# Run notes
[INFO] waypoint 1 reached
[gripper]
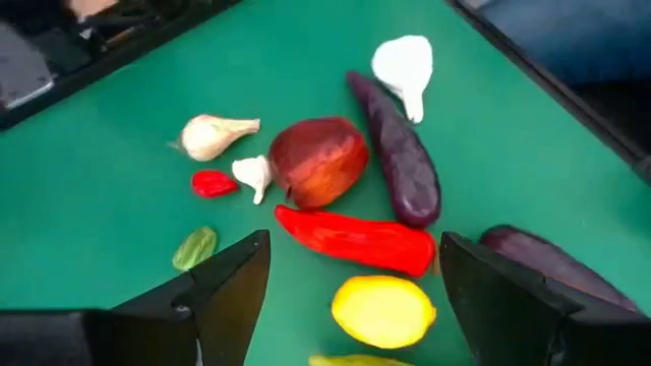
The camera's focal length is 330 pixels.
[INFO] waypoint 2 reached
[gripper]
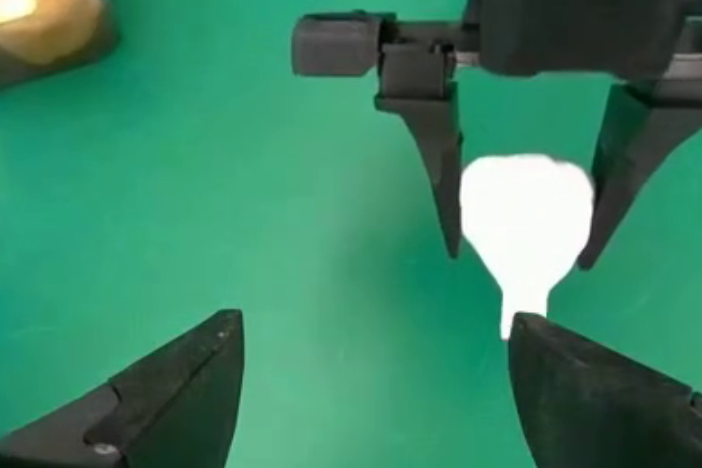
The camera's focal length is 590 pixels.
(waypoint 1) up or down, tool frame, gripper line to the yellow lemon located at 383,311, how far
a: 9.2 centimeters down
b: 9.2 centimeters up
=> a
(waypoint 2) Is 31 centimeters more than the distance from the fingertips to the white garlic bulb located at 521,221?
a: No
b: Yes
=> b
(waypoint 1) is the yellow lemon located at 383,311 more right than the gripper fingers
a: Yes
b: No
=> a
